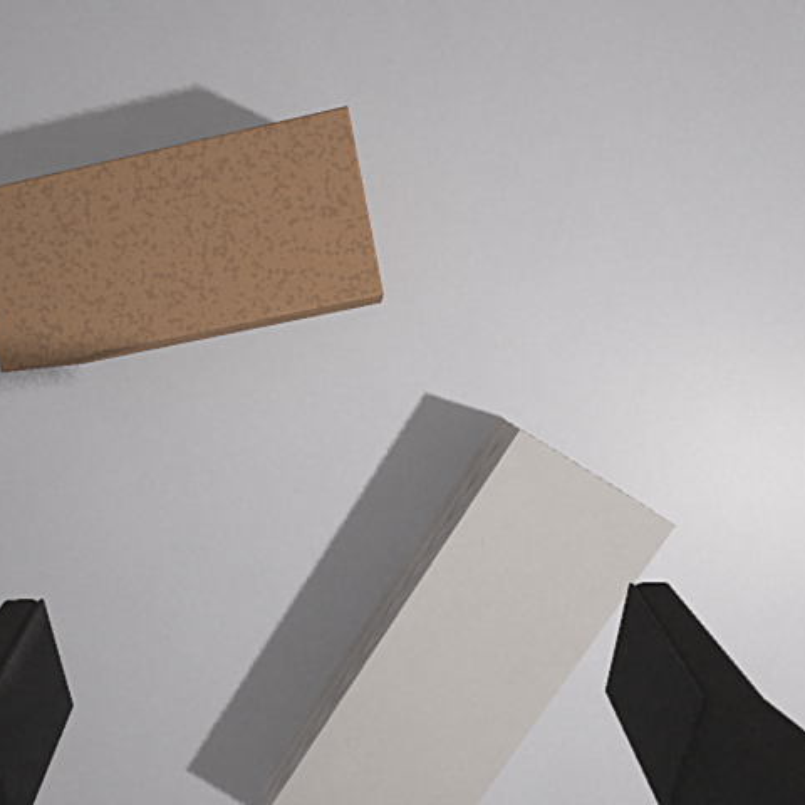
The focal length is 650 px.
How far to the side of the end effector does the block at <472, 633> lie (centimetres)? For the block at <472, 633>: 4.9 cm right.
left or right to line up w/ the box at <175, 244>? Left, judging by the image.
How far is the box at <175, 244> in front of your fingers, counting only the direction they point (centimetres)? 12.0 cm along the approach axis.
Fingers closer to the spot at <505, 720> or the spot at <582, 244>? The spot at <505, 720> is the nearer one.
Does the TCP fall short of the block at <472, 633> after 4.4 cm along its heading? yes
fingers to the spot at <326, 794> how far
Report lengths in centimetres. The gap is 17.1 cm.
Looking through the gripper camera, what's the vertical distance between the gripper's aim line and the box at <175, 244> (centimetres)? Nudge it 3.7 cm up.
